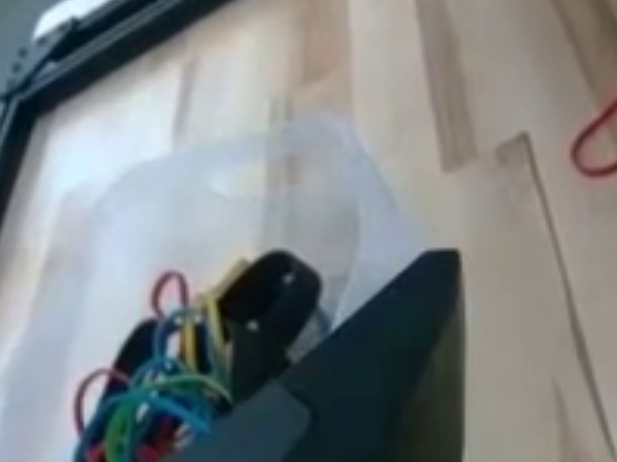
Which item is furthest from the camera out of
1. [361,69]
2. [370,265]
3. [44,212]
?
[44,212]

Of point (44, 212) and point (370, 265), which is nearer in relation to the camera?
point (370, 265)

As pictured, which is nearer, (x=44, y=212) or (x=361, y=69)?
(x=361, y=69)

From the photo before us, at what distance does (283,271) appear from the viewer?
42.4 centimetres

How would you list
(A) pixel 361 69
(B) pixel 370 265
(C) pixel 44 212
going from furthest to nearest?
(C) pixel 44 212
(A) pixel 361 69
(B) pixel 370 265

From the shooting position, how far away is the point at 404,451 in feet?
0.237

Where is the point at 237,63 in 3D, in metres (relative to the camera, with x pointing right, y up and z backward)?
(-0.043, 0.106, -0.643)

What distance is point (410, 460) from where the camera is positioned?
7.5 cm

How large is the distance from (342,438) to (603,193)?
0.336 metres

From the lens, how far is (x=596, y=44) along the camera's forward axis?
0.439 meters

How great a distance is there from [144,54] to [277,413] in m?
0.688

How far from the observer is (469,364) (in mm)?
376

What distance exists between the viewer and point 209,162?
58.5 centimetres

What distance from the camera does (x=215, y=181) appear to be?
57.0cm

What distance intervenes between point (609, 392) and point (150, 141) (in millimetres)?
390

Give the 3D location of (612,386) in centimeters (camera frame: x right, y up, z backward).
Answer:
(10.1, -5.2, -32.9)

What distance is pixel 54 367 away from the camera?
1.811 feet

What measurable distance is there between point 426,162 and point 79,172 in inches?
11.51

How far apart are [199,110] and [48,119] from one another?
6.88 inches

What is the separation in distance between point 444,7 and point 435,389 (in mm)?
477

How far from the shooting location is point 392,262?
1.431ft

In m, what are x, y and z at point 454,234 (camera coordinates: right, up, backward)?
(0.062, -0.001, -0.422)
